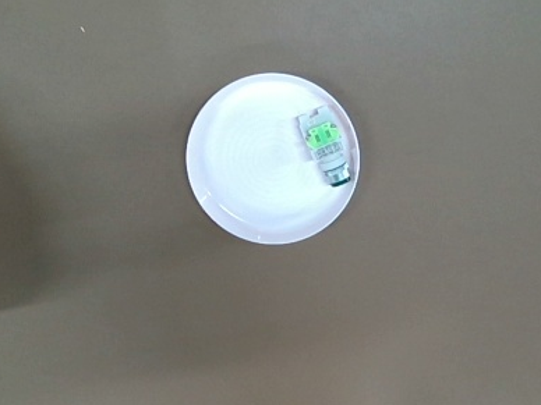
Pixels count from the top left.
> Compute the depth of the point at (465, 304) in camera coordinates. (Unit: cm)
Depth: 63.7 centimetres.
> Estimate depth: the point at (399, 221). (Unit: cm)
Somewhere near 61.2 centimetres.
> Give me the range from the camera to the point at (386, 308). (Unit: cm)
The point at (386, 308) sits about 64.1 centimetres away.
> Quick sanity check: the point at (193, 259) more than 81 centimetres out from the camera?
No.
